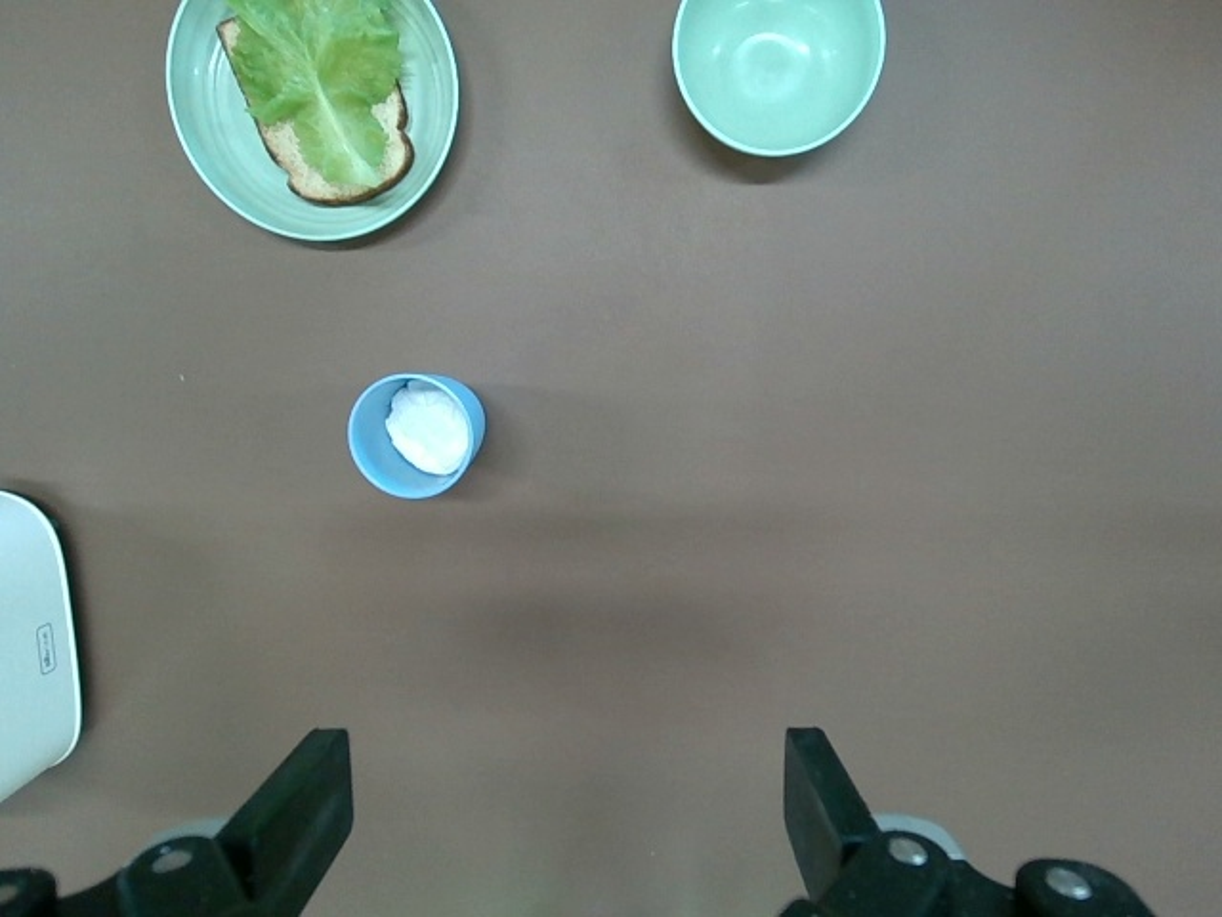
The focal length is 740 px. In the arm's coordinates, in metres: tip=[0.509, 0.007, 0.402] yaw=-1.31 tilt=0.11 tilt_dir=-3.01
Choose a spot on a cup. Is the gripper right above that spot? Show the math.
Cup: at (371, 447)
Where the gripper would land: (611, 442)
Offset right in the image ~ -0.163 m
Offset up in the image ~ 0.009 m
Image right, in the arm's axes = (cos(yaw), sin(yaw)) = (cos(-1.31), sin(-1.31)) = (0.258, -0.966)
Image up, in the arm's axes = (-sin(yaw), cos(yaw)) = (0.966, 0.258)
Move = offset right * image right + offset up * image up = -0.163 * (0.258, -0.966) + 0.009 * (0.966, 0.258) = (-0.033, 0.160) m
Goal = tip + move = (0.509, 0.007) + (-0.033, 0.160) = (0.476, 0.167) m
Distance to move = sqrt((-0.033)**2 + 0.160**2) = 0.163 m
Lined up (within 0.02 m)? 0.163 >= 0.02, so no
